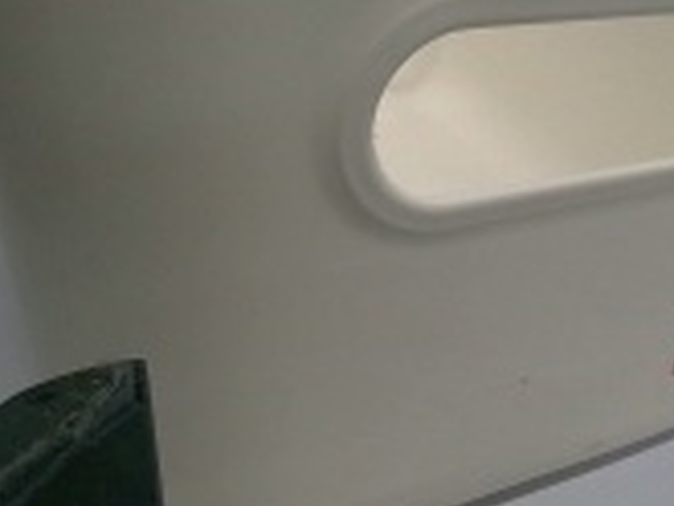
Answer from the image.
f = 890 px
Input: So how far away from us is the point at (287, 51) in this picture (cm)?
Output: Its depth is about 11.7 centimeters.
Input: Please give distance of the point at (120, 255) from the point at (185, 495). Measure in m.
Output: Straight line: 0.052 meters.
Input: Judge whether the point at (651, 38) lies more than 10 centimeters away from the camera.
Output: Yep.
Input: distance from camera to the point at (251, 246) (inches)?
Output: 5.2 inches, roughly.
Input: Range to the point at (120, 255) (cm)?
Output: Approximately 13.5 centimeters.
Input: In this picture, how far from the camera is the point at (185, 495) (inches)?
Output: The depth is 6.4 inches.
